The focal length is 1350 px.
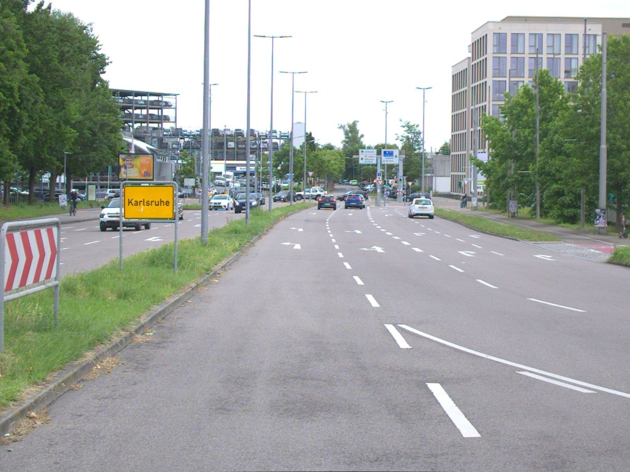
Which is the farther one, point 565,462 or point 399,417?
point 399,417

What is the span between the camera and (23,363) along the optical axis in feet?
36.9

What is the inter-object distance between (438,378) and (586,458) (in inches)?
155

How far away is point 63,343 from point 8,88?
52580 mm

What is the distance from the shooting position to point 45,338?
12918mm

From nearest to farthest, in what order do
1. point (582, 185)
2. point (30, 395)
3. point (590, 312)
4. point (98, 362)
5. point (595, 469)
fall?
point (595, 469) → point (30, 395) → point (98, 362) → point (590, 312) → point (582, 185)

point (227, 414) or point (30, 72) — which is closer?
point (227, 414)

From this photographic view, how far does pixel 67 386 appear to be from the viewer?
417 inches

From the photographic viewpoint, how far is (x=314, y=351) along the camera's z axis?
48.4 ft

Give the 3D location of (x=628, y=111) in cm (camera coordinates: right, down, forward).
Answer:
(1551, -612, 6652)

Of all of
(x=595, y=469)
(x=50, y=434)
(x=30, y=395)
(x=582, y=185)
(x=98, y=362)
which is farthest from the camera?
(x=582, y=185)

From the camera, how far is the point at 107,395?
11.0m

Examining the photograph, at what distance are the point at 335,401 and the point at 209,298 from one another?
1114 cm

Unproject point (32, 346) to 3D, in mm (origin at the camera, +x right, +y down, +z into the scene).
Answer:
(-2438, 948, 11696)

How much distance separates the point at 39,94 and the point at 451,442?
6363 centimetres

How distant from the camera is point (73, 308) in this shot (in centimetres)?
1605

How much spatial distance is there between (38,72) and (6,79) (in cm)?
881

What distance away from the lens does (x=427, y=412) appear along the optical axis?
1045cm

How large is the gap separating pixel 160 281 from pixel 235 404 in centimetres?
1163

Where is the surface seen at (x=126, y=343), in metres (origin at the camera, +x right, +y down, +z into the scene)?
(-1.92, 1.09, 13.78)

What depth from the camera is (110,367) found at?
12383 millimetres

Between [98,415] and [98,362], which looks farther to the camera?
[98,362]

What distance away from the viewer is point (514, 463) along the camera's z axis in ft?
27.5
